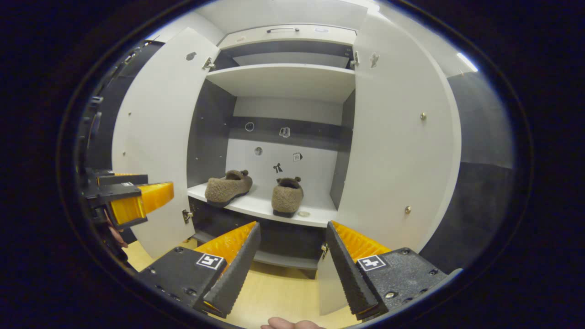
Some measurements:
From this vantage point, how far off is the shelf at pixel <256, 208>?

About 37.5 centimetres.

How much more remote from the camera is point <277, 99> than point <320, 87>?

About 16.5 centimetres.

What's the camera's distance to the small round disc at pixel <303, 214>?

About 36.7 centimetres.

